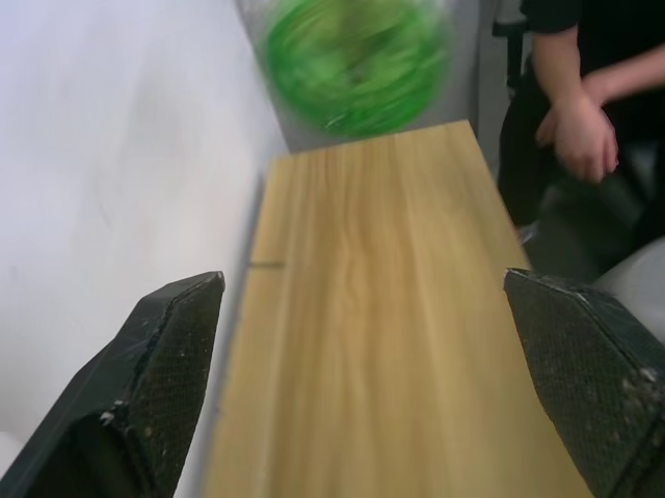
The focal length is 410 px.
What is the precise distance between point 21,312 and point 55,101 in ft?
0.428

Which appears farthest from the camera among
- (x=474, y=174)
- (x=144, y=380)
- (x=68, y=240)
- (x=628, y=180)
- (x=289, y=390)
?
(x=628, y=180)

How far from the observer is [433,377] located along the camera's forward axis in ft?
1.042

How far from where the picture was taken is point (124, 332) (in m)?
0.069

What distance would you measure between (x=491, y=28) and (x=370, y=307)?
779 millimetres

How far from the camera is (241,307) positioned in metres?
0.418

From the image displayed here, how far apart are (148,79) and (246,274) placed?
224 millimetres

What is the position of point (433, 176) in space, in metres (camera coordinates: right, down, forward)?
(0.122, -0.084, 0.487)

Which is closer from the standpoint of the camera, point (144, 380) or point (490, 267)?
point (144, 380)

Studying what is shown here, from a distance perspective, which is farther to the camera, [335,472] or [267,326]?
[267,326]

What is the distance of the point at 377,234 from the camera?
0.440 m

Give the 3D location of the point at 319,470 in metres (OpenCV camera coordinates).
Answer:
(-0.008, 0.160, 0.294)

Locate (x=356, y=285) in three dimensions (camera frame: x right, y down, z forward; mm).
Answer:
(25, 36, 399)

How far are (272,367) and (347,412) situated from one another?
8.1cm

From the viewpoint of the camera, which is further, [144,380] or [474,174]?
[474,174]

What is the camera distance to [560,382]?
0.078m

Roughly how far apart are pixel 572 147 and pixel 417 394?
1.953 ft

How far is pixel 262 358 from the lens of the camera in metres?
0.371

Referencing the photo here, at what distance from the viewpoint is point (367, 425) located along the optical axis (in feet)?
1.004

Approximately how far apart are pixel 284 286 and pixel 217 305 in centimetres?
32.5

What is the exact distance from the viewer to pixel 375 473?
282mm

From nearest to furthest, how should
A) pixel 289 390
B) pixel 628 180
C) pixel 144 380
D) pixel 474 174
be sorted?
pixel 144 380
pixel 289 390
pixel 474 174
pixel 628 180

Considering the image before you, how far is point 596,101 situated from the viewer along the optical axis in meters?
0.696
